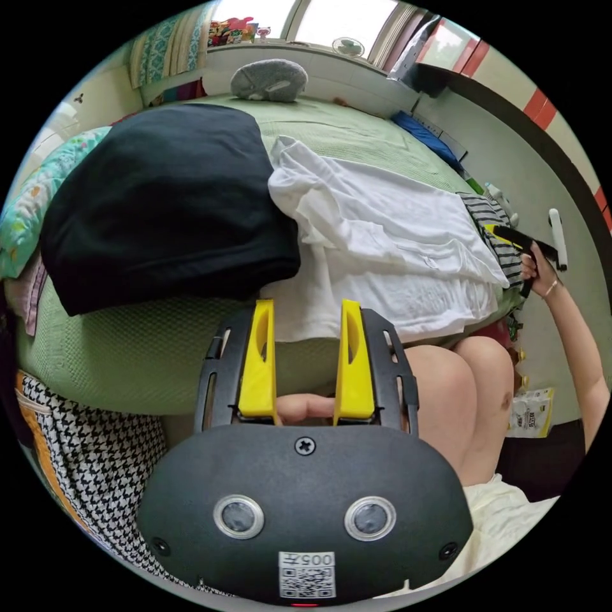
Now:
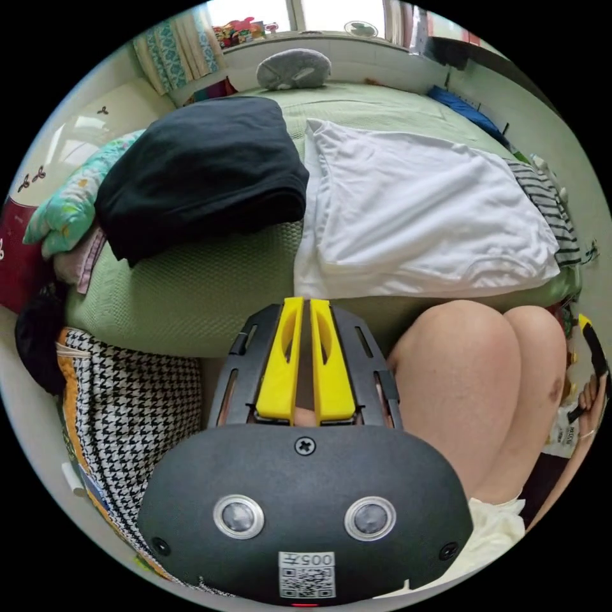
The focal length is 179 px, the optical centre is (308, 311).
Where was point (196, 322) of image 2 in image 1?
[174, 388]
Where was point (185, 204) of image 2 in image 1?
[154, 259]
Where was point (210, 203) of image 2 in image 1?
[189, 262]
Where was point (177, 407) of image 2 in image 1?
[146, 452]
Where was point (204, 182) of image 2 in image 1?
[179, 229]
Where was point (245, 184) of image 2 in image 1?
[232, 241]
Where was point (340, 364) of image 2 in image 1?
moved
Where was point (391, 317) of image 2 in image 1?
hidden
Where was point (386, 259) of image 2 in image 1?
hidden
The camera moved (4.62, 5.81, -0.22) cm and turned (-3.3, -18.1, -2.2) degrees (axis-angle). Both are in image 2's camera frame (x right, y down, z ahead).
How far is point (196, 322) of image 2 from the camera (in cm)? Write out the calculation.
Same point in image 1: (174, 388)
Lens distortion: too large to triangulate
Depth ~ 20.7 cm
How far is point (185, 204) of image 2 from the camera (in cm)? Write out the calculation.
Same point in image 1: (154, 259)
Lens distortion: too large to triangulate
Depth ~ 14.0 cm
